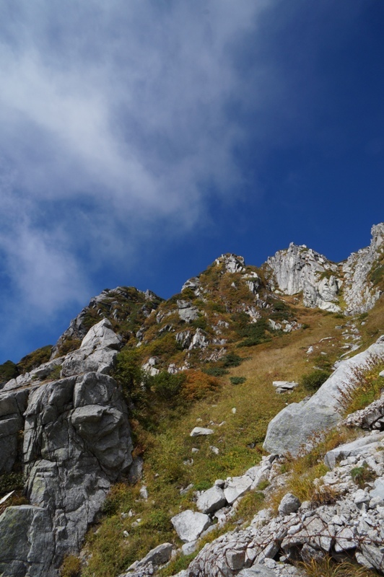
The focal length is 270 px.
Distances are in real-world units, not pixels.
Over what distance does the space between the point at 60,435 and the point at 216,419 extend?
8346mm

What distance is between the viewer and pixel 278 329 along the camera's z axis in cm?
4416

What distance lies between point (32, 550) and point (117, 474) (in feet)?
12.8

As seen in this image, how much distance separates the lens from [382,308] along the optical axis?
32312 millimetres

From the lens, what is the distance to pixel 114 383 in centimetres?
1570

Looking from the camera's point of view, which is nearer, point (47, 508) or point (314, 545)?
point (314, 545)

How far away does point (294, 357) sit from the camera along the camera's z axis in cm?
2592

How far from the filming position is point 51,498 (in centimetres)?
1091

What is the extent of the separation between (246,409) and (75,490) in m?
9.37

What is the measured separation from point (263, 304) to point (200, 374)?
3401 centimetres

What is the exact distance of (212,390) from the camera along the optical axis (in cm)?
2081

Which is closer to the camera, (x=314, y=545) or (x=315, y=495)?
(x=314, y=545)

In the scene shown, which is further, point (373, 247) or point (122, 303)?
point (122, 303)

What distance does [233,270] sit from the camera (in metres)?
67.2

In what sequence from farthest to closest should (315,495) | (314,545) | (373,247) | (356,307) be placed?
(373,247), (356,307), (315,495), (314,545)

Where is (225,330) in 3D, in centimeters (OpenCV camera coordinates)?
(533, 671, 4353)

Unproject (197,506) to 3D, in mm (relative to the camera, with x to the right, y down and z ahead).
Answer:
(192, 7754, 9734)

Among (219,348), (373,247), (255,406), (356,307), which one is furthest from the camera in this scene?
(373,247)

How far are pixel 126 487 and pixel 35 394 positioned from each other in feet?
20.3

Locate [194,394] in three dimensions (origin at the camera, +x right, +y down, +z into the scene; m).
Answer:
(0.18, 7.61, 19.72)

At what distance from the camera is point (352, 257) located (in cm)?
7838

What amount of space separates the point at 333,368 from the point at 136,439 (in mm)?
13518

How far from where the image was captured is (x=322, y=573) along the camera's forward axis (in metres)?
3.99
